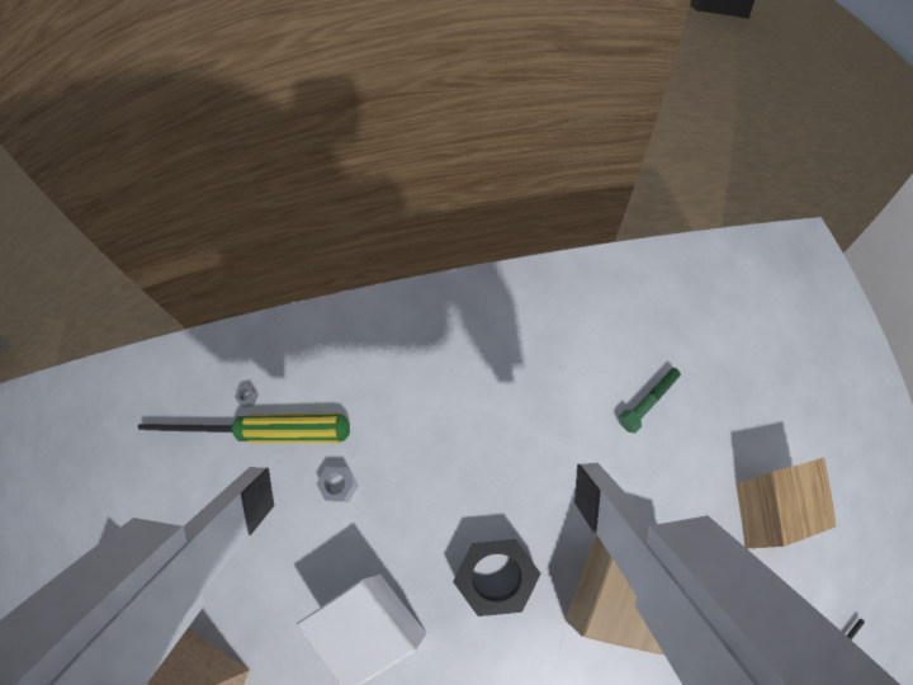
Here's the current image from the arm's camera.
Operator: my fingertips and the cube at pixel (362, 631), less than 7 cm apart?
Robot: no
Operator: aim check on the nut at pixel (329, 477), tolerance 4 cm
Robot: no
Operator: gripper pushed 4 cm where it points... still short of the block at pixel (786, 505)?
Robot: no
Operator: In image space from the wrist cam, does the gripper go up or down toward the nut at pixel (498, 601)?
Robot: down
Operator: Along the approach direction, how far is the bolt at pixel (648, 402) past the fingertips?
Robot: around 9.5 cm
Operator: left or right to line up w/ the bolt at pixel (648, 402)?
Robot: right
